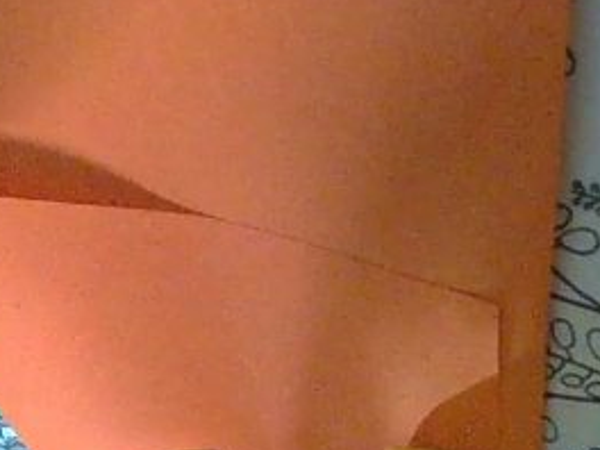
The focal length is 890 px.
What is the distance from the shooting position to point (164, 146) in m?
0.096

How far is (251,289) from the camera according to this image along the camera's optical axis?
0.314 feet

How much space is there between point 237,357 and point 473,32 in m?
0.046

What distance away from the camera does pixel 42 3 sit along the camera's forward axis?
10.0 cm

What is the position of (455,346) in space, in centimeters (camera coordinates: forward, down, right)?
(8.3, 1.1, 1.4)

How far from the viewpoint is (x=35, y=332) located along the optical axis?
120 mm

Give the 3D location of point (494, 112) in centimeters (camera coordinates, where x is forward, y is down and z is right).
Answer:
(7.4, -0.9, 1.6)

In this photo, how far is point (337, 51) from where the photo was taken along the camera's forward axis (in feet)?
0.262

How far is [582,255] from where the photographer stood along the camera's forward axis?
0.245 ft

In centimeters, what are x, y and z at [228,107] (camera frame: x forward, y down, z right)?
(8.9, -1.2, -0.7)

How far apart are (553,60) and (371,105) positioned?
0.056ft

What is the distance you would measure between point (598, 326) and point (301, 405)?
0.112ft

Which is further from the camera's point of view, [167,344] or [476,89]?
[167,344]

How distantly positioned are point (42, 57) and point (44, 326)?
3.6 centimetres

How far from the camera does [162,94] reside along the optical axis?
0.094 metres

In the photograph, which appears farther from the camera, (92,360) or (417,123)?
(92,360)

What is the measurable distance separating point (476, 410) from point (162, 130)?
0.142ft

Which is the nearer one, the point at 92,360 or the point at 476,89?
the point at 476,89

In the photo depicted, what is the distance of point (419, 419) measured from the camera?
8.9 cm

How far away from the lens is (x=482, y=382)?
3.27 inches
